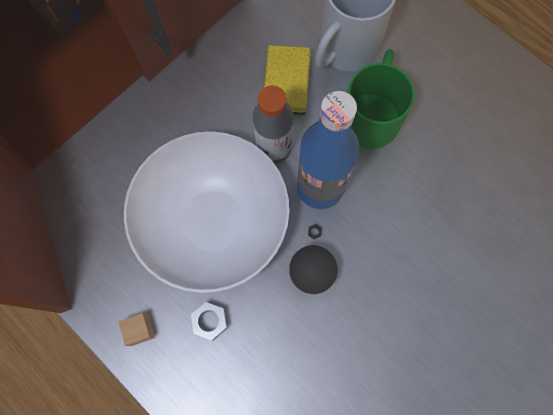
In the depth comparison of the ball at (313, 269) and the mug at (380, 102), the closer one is the ball.
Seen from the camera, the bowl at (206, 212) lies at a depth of 67.0 cm.
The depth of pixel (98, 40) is 73.2 cm.
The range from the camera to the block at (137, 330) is 61.0 cm.
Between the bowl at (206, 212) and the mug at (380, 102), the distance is 26.8 cm.
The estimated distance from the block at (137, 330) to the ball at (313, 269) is 21.3 cm.
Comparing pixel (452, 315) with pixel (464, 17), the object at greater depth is pixel (464, 17).
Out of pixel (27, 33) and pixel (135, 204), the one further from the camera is pixel (27, 33).
